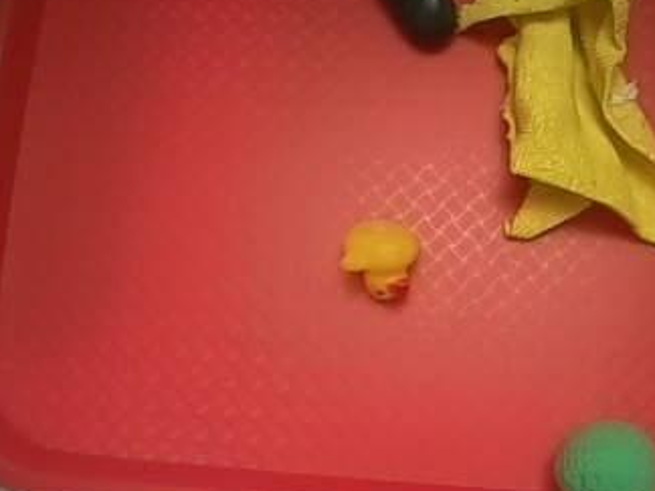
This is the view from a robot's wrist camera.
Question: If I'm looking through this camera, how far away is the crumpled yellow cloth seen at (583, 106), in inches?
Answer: That's 11 inches.

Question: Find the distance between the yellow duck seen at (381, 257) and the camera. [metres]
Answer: About 0.28 metres.

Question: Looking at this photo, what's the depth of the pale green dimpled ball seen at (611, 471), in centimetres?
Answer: 24 centimetres, roughly.

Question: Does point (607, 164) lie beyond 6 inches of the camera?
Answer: yes

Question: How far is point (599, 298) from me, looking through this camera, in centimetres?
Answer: 28 centimetres, roughly.

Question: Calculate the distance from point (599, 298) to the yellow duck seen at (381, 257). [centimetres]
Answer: They're about 10 centimetres apart.

